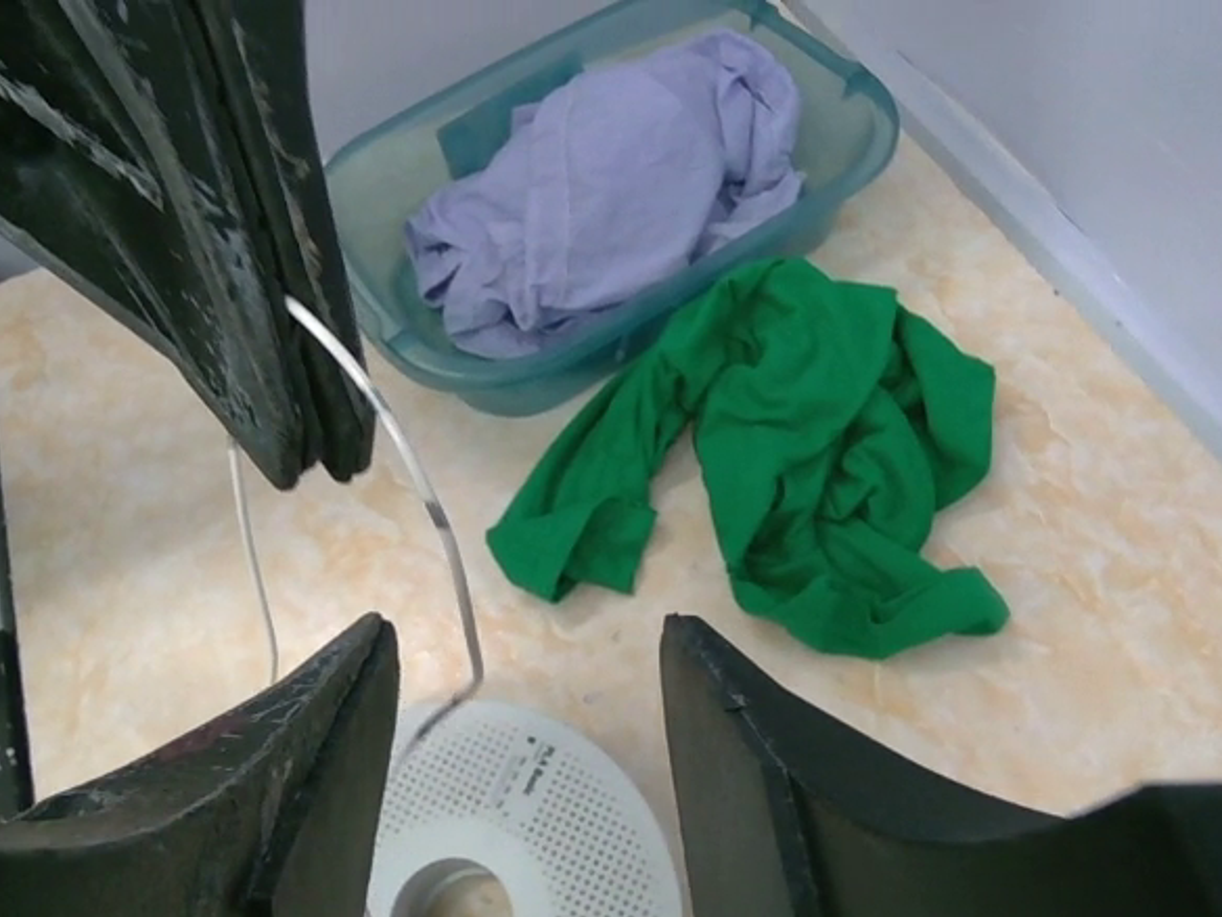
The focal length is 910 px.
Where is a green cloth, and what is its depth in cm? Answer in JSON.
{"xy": [831, 398], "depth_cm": 50.5}
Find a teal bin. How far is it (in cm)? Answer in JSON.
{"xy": [392, 166], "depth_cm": 63.6}
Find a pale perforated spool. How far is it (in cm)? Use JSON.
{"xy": [509, 796], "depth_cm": 41.3}
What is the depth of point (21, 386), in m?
0.657
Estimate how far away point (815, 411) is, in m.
0.508
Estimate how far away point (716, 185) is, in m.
0.599
